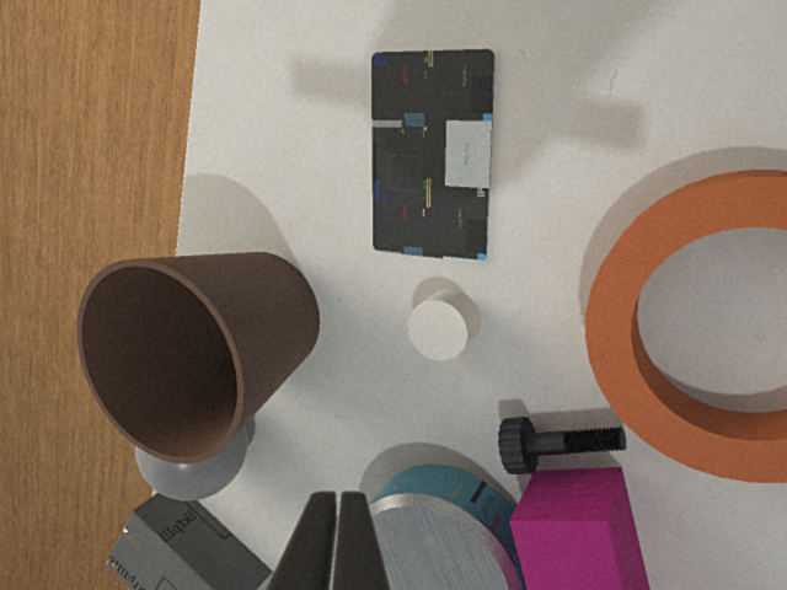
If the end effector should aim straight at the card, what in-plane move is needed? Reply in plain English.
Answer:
You'd go 0.028 m right and 0.036 m up.
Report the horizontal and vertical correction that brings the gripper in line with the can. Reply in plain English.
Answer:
About 0.034 m right and 0.116 m down.
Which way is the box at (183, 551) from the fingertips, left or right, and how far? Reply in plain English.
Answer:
Roughly 0.106 m left for the box at (183, 551).
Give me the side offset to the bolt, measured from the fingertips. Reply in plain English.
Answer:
Around 0.070 m right.
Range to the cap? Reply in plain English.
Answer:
0.278 m.
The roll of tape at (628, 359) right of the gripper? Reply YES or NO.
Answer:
YES
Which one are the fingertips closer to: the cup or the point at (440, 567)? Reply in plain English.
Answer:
The point at (440, 567), it's closer.
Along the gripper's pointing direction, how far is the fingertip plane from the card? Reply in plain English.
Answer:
0.177 m ahead.
